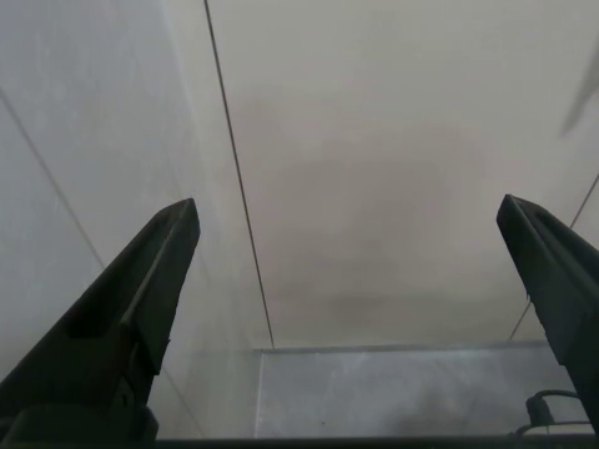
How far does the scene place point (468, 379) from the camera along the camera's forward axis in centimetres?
68.7

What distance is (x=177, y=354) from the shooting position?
360mm

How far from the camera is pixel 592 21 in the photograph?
34.7cm

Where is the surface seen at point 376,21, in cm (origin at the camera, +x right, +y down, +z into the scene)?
(6.7, -17.6, 35.2)

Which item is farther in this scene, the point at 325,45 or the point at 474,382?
the point at 474,382

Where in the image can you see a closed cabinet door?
[422, 186]

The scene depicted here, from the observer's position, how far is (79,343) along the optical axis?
0.259 ft

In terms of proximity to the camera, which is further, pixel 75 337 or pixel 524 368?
pixel 524 368

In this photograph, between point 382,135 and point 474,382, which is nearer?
point 382,135

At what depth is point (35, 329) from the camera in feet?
0.625

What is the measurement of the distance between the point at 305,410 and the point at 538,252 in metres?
0.635

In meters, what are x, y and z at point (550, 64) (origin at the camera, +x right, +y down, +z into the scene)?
(0.237, -0.151, 0.371)

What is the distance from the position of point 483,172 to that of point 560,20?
0.539 feet

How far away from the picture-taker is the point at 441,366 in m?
0.703

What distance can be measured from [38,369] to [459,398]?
0.725 metres

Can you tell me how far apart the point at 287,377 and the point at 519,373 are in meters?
0.407

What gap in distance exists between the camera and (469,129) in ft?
1.375

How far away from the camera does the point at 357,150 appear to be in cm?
44.2
